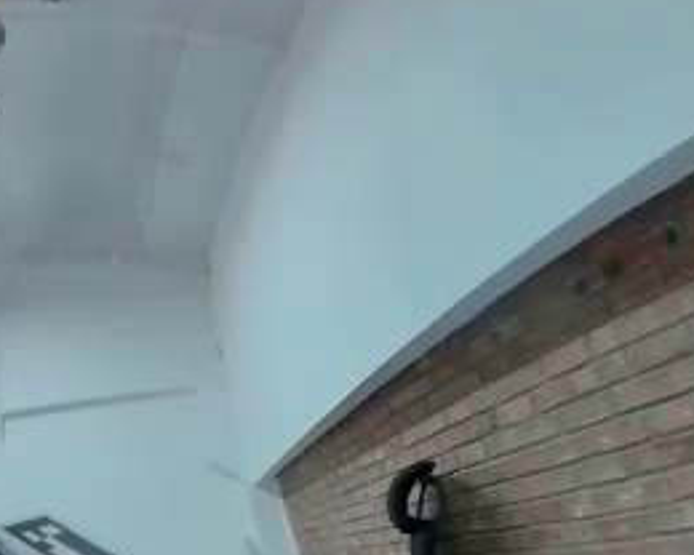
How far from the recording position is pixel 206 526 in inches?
85.03

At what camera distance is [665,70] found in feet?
1.499

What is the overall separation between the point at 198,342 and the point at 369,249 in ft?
6.795

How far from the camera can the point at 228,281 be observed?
258.5 centimetres

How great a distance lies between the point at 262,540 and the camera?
2154 millimetres

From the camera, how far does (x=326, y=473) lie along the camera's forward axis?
1666 mm

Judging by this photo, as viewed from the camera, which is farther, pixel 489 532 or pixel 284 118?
pixel 284 118

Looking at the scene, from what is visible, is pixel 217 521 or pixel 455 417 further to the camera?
pixel 217 521

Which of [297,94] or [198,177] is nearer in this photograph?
[297,94]

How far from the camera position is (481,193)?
75.0 centimetres

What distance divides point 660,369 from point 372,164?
862mm

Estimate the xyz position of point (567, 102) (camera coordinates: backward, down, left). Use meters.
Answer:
(-0.603, -0.301, -0.313)

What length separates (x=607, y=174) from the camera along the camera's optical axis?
518mm

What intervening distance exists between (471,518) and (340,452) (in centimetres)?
76.6

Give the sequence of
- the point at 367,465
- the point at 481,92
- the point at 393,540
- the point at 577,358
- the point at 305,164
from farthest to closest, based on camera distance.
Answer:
the point at 305,164 > the point at 367,465 > the point at 393,540 > the point at 481,92 > the point at 577,358

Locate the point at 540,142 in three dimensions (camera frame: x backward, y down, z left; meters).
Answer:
(-0.639, -0.238, -0.290)

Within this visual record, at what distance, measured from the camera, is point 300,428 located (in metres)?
1.518

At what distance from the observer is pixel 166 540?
2072 millimetres

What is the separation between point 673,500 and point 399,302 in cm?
71.3

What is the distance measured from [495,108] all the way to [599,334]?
0.462 meters

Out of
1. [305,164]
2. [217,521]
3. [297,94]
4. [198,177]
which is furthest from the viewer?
[198,177]

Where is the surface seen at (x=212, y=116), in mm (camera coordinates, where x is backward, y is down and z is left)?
(-2256, -812, 697)

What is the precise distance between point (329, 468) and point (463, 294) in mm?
1190
